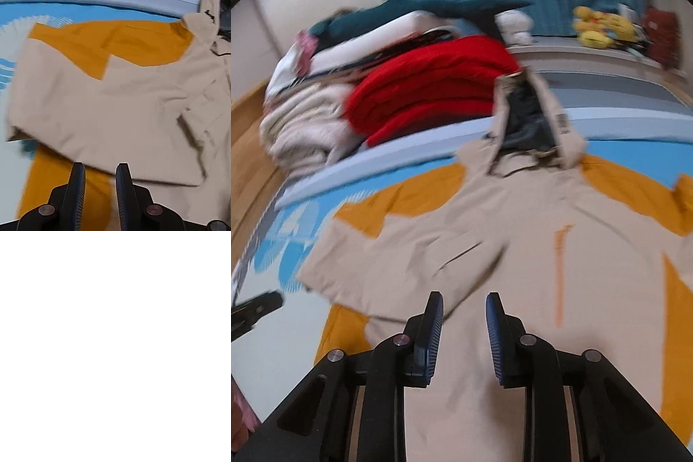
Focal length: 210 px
### From the camera, how far is point 61,8? A rough figure will do.
~44 centimetres

### How far apart are point 45,70 and point 19,159 in real space, point to point? A rough figure will do.
~13 centimetres

### From where this photo was taken, how far away is point 16,59? A rough figure will do.
~35 centimetres

### Check whether the distance from the camera to point 110,98 is below 20 centimetres. Reply YES or NO.
NO

### Checking: how far is point 165,121 from my camera right now? A rough figure will do.
~31 centimetres

### Find the distance between point 19,159 and the camera. A rough figure will do.
~27 centimetres

### Depth of point 93,175 from the viewer? A rough figure will do.
~26 centimetres

